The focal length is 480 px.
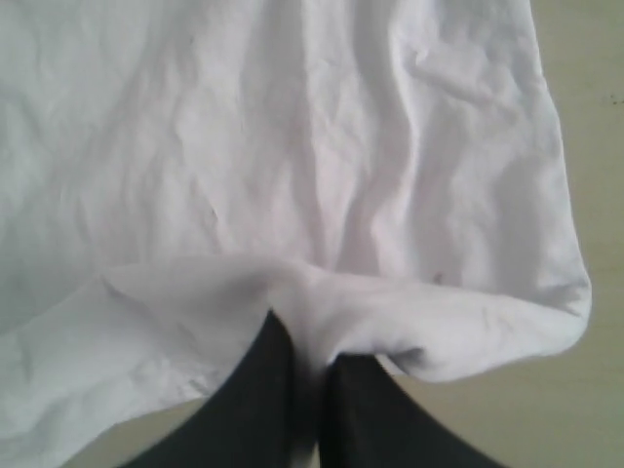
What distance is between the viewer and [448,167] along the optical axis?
0.736ft

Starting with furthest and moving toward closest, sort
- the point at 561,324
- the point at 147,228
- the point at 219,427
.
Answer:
the point at 147,228, the point at 561,324, the point at 219,427

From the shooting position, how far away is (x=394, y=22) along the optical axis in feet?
0.72

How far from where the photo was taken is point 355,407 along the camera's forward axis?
0.243 ft

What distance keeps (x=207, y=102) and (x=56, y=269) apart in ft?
0.46

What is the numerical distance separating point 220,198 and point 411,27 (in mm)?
129

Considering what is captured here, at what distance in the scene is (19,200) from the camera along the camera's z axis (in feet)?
0.98

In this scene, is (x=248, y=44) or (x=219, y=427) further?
(x=248, y=44)

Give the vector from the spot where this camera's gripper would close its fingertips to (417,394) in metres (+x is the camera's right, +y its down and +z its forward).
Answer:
(0.052, 0.055, 0.111)

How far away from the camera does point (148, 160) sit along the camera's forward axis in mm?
274

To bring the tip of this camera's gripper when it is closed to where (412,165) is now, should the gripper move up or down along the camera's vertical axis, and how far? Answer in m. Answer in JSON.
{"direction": "up", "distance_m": 0.055}

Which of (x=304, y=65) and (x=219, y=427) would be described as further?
(x=304, y=65)

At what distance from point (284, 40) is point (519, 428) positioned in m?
0.21

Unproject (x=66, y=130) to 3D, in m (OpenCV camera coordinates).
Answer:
(-0.145, -0.050, 0.289)

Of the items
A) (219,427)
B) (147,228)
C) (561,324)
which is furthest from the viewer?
(147,228)

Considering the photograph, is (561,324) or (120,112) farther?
(120,112)

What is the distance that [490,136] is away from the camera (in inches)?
8.59

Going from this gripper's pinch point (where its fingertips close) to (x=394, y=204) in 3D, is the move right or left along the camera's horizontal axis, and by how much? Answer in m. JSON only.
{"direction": "right", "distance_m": 0.041}

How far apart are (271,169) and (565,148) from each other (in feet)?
0.45

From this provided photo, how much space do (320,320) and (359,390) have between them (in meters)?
0.03

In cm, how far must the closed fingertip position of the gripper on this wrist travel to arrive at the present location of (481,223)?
13.0

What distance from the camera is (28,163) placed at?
0.30 meters

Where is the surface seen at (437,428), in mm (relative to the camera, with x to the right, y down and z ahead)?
(18, 31, 69)

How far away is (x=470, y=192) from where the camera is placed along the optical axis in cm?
22.1

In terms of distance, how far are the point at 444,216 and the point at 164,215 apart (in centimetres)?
15.2

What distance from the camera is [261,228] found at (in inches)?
10.03

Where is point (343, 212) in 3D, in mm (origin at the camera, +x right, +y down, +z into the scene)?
(17, -1, 240)
